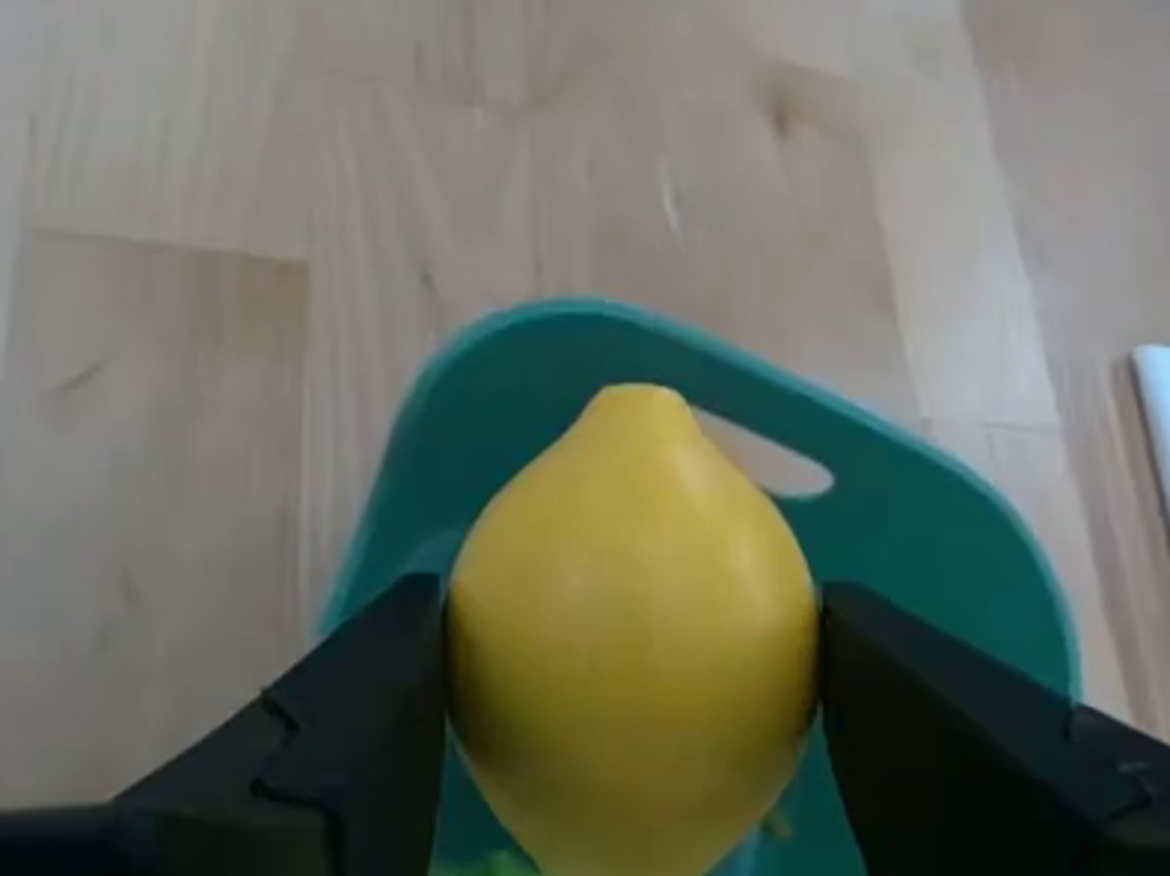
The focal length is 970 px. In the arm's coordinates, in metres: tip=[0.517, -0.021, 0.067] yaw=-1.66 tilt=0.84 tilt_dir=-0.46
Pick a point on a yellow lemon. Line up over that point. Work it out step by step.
Yellow lemon: at (631, 636)
Spot straight below the gripper: (655, 635)
Offset right in the picture ≈ -0.010 m
Offset up in the picture ≈ -0.005 m
Picture right, in the arm's axes = (cos(yaw), sin(yaw)) = (cos(-1.66), sin(-1.66)) = (-0.089, -0.996)
Picture up, in the arm's axes = (-sin(yaw), cos(yaw)) = (0.996, -0.089)
Move = offset right × picture right + offset up × picture up = -0.010 × (-0.089, -0.996) + (-0.005) × (0.996, -0.089) = (-0.004, 0.010) m
Target = tip + move = (0.517, -0.021) + (-0.004, 0.010) = (0.513, -0.011) m
Length of the move = √((-0.004)² + 0.010²) = 0.011 m
Lined up already (within 0.02 m)? 0.011 < 0.02, so yes
